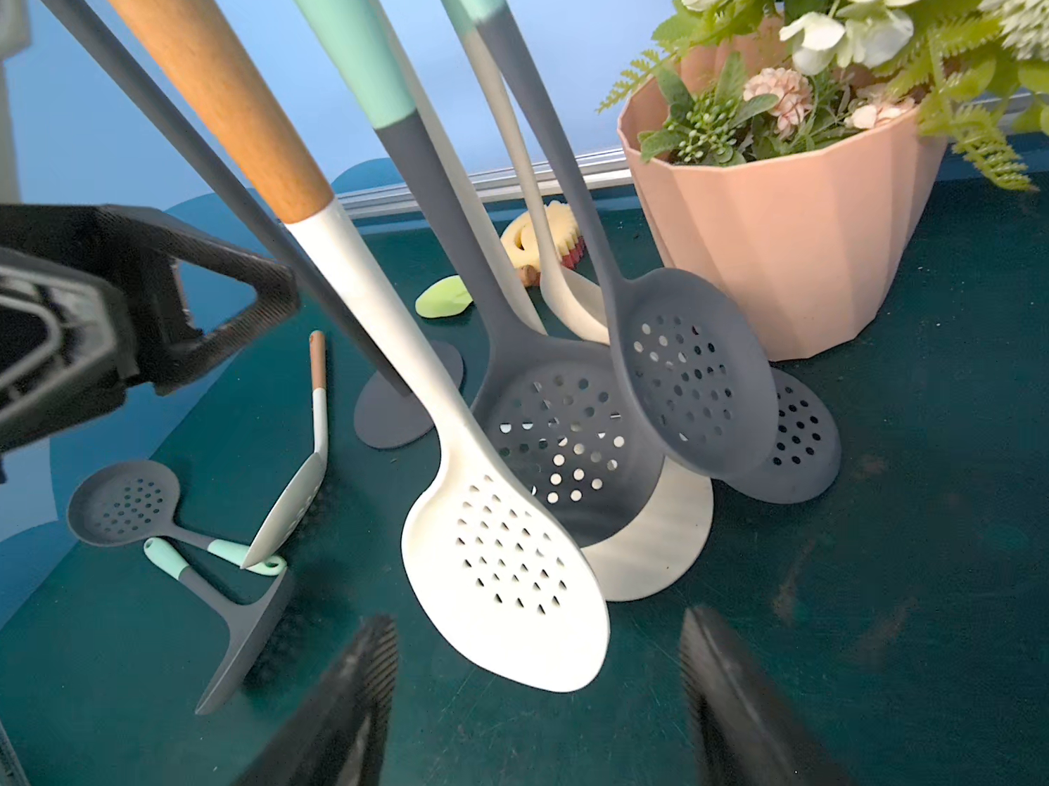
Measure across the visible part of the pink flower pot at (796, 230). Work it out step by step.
Physical span ≈ 16.2 cm
Edge pixels: (646, 214), (907, 242)
Span in the image = sqrt((907 - 646)^2 + (242 - 214)^2) = 262 px
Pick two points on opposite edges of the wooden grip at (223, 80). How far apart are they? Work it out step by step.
Physical span ≈ 1.8 cm
Edge pixels: (191, 106), (250, 60)
Span in the image = sqrt((250 - 191)^2 + (106 - 60)^2) = 75 px
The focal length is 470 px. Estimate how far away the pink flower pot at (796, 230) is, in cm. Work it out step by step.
Depth = focal length * physical span / span in the image = 470 * 16.2 / 262 = 29.1 cm
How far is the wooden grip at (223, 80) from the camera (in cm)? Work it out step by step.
Depth = focal length * physical span / span in the image = 470 * 1.8 / 75 = 11.3 cm
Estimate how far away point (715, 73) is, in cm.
29.5
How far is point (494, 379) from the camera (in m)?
0.241
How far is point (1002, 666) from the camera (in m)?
0.236
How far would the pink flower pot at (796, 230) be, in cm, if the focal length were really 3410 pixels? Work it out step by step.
Depth = focal length * physical span / span in the image = 3410 * 16.2 / 262 = 210.8 cm
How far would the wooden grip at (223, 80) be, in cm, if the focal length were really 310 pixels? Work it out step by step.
Depth = focal length * physical span / span in the image = 310 * 1.8 / 75 = 7.4 cm
